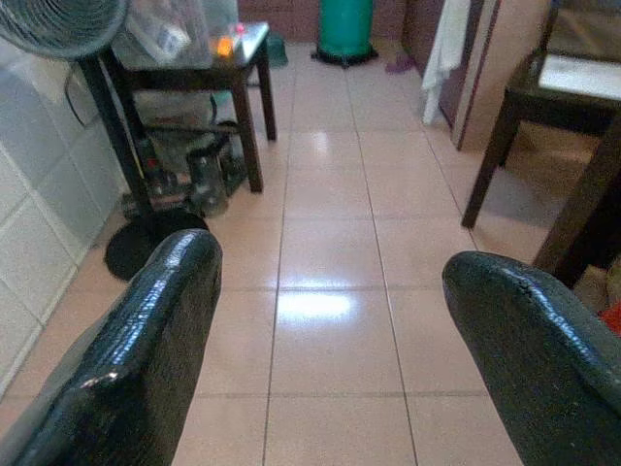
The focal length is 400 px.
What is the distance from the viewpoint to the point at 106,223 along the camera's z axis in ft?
3.917

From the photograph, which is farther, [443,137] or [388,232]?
[443,137]

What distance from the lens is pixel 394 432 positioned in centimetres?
79.0

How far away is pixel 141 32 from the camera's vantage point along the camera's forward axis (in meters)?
0.951

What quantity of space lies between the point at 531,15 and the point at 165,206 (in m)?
1.206

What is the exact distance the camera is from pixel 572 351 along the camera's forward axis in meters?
0.061

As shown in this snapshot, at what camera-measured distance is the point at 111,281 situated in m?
1.044

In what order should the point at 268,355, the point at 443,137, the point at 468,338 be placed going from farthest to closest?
the point at 443,137
the point at 268,355
the point at 468,338

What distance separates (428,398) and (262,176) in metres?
0.880

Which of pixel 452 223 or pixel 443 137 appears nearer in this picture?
pixel 452 223

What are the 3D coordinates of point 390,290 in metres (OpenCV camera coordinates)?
(0.191, 0.148, 1.009)

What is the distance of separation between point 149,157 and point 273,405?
2.651 feet

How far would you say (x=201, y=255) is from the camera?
88 mm

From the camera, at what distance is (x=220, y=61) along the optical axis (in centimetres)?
103.1

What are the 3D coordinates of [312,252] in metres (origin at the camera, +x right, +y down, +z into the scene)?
(-0.006, 0.057, 1.108)

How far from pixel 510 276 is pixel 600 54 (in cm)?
130.2

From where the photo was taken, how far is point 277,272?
3.477ft

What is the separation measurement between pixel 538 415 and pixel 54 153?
3.759 ft

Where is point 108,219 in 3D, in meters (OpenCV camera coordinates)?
(-0.629, -0.037, 1.205)

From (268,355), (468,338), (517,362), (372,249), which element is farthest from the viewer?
(372,249)

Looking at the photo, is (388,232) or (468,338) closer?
(468,338)

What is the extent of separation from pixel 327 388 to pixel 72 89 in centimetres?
98.3

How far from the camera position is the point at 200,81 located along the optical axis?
1029 millimetres
